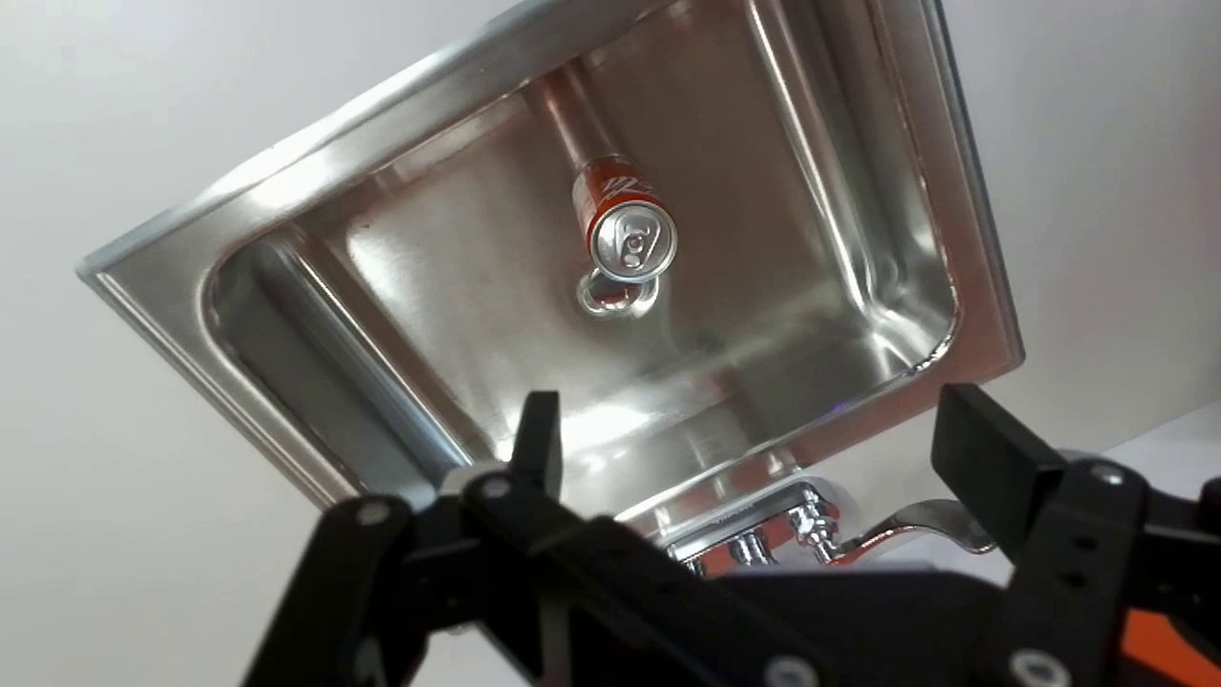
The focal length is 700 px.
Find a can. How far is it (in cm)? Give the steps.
Pixel: (625, 218)
Edges: (585, 238), (660, 200)
Size in pixels = √((660 - 585)² + (238 - 200)²) = 84 px
True size ≈ 5.0 cm
Depth = focal length × true size / size in pixels = 700 × 5.0 / 84 = 41.7 cm
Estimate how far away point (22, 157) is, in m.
0.379
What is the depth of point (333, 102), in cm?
37.8
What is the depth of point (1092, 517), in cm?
9.9
